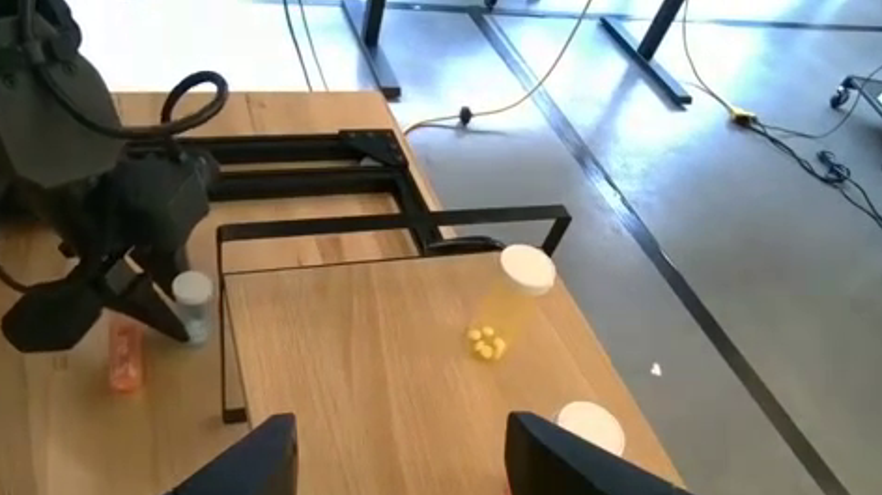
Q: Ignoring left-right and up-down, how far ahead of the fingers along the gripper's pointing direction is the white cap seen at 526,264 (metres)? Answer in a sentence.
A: The forward distance from the fingertips along the gripper's axis to the white cap seen at 526,264 is 0.172 m.
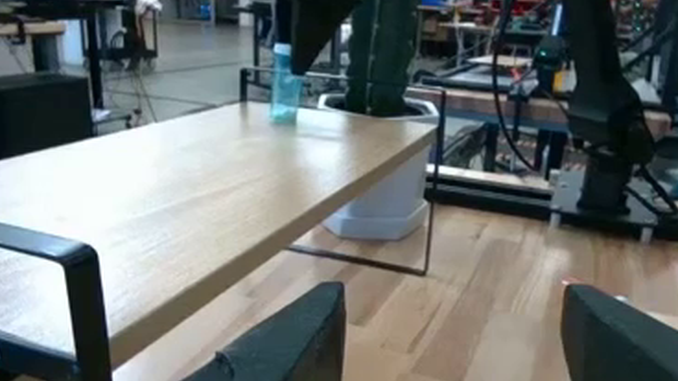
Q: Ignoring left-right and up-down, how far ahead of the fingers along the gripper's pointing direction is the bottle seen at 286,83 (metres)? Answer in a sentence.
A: The forward distance from the fingertips along the gripper's axis to the bottle seen at 286,83 is 0.399 m.
